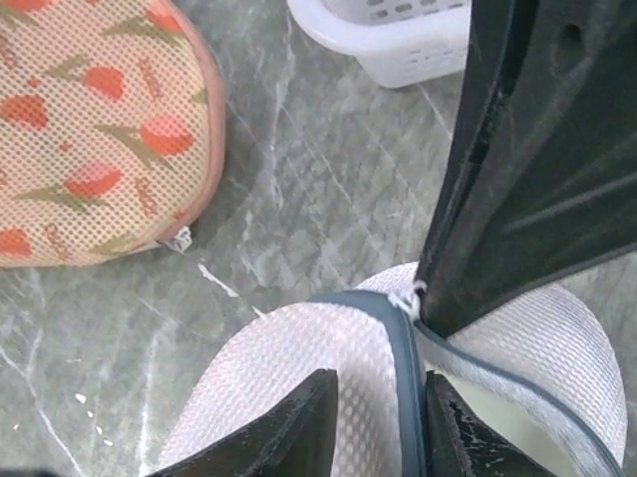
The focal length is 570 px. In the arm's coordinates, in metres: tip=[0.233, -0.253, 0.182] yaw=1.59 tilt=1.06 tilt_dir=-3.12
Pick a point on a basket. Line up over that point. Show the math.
Basket: pixel (406, 35)
Spot straight below the gripper: (380, 382)
Offset right in the image ≈ 0.006 m
Offset up in the image ≈ 0.151 m
Image right, in the arm's axes = (cos(yaw), sin(yaw)) = (cos(1.59), sin(1.59)) = (-0.019, 1.000)
Image up, in the arm's axes = (-sin(yaw), cos(yaw)) = (-1.000, -0.019)
Move = offset right × image right + offset up × image up = 0.006 × (-0.019, 1.000) + 0.151 × (-1.000, -0.019) = (-0.151, 0.003) m
Target = tip + move = (0.233, -0.253) + (-0.151, 0.003) = (0.082, -0.250) m
Distance to move = √((-0.151)² + 0.003²) = 0.151 m
Lined up to begin with (within 0.02 m)? 0.151 ≥ 0.02, so no
